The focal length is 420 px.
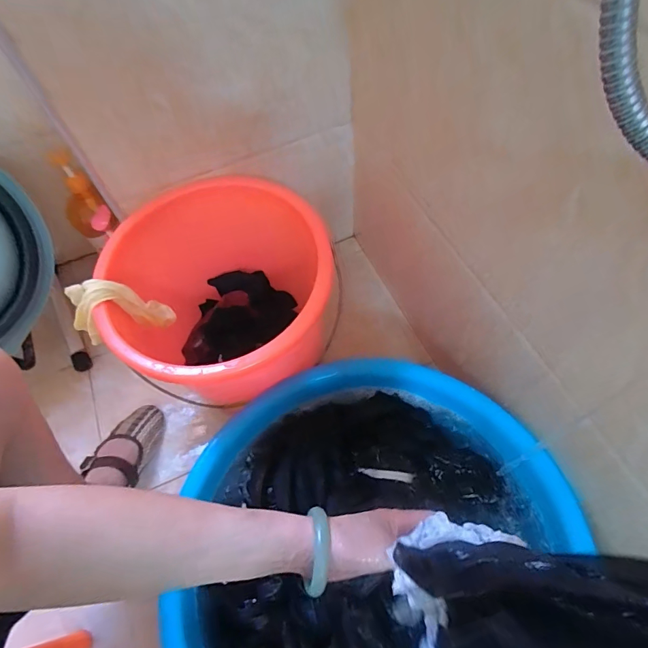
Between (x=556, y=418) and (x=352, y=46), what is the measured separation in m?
0.572

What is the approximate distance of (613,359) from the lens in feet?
1.250

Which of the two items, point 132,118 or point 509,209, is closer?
point 509,209

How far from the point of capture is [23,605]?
0.275 meters

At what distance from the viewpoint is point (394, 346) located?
811 mm

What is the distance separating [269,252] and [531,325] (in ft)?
1.311

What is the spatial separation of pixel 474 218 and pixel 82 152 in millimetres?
510

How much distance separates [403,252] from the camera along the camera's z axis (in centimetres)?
77.0

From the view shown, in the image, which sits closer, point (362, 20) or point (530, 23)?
point (530, 23)

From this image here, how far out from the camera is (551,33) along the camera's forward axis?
0.304 meters

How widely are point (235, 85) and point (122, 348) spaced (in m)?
0.388

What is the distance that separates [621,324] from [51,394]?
889 mm

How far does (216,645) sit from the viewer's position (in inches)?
18.35

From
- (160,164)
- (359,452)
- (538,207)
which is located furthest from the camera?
(160,164)

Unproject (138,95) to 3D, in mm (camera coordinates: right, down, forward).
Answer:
(-240, -296, 543)

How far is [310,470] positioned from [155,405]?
1.242ft

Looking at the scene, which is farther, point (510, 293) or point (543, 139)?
point (510, 293)

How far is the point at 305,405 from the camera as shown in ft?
2.018

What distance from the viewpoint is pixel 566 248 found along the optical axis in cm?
37.7

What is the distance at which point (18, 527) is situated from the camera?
0.846 feet

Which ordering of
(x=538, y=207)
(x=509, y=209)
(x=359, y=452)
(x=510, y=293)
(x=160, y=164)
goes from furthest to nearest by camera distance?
(x=160, y=164), (x=359, y=452), (x=510, y=293), (x=509, y=209), (x=538, y=207)

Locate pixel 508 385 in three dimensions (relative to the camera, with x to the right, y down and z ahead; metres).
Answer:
(0.244, 0.081, 0.555)

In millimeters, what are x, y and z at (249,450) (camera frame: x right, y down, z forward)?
(-103, 175, 579)
